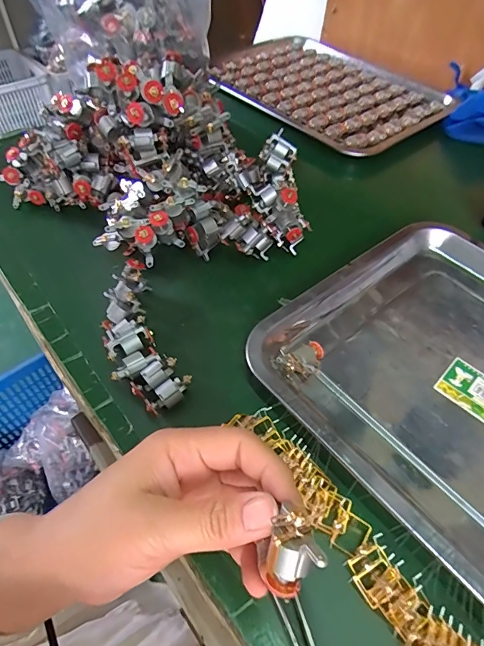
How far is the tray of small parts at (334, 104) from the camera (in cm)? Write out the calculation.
Edge pixels: (212, 68), (456, 104)
True size ≈ 36.9 cm
Size in the image = √((456 - 212)² + (104 - 68)²) = 247 px
Focal length ≈ 410 px
Depth = focal length × true size / size in the image = 410 × 36.9 / 247 = 61.3 cm
